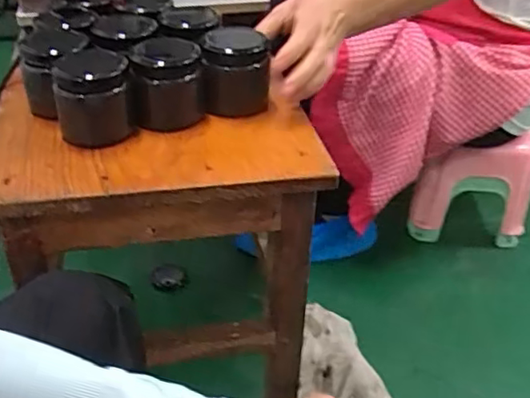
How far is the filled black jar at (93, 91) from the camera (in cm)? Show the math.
Edges: (93, 47), (93, 148)
Physical span: about 9.2 cm
Apparent span = 148 - 47 = 101 px
Focal length: about 600 px
Depth = focal length * physical span / apparent span = 600 * 9.2 / 101 = 54.7 cm
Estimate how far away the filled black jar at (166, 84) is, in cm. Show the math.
Edges: (166, 36), (166, 132)
Physical span: about 8.9 cm
Apparent span = 132 - 36 = 96 px
Depth = focal length * physical span / apparent span = 600 * 8.9 / 96 = 55.6 cm
